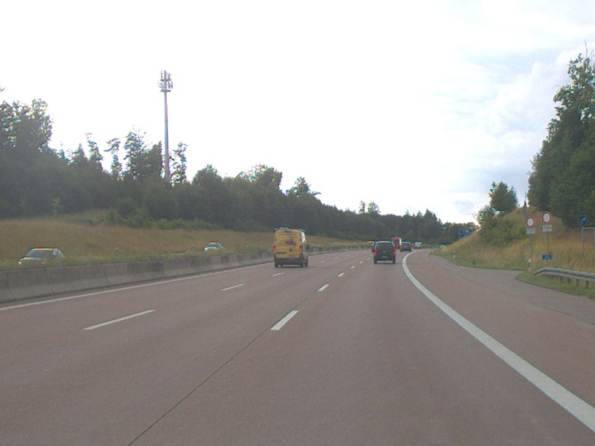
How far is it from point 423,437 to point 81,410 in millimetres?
3362

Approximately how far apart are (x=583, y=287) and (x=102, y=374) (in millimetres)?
27993

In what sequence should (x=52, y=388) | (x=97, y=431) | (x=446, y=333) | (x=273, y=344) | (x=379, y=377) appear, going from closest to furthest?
(x=97, y=431), (x=52, y=388), (x=379, y=377), (x=273, y=344), (x=446, y=333)

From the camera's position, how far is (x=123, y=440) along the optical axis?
8265 mm

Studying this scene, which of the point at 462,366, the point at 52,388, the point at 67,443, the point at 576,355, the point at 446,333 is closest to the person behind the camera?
the point at 67,443

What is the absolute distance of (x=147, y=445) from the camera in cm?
817

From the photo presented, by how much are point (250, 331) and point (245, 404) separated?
28.6 ft

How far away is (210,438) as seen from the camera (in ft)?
27.6

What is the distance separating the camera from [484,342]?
17.2 meters

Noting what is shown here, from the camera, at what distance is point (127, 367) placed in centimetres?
1341

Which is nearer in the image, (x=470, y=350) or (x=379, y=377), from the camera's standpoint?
(x=379, y=377)

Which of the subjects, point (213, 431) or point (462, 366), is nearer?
point (213, 431)

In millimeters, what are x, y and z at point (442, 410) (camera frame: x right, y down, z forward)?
(1394, 1726, 9786)

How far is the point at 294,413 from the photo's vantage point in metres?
9.78

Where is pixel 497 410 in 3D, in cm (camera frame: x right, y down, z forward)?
(194, 174, 981)

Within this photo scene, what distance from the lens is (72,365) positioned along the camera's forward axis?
45.0 feet

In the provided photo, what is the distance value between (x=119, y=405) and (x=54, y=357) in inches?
192

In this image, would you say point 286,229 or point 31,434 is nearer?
point 31,434

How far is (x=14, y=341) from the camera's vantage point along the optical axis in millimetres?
17062

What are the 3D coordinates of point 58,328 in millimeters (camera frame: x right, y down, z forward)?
(-4506, 1897, 19825)

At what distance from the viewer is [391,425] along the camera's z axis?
8.91 metres

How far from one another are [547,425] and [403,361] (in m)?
5.41

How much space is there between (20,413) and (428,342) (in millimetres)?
8615
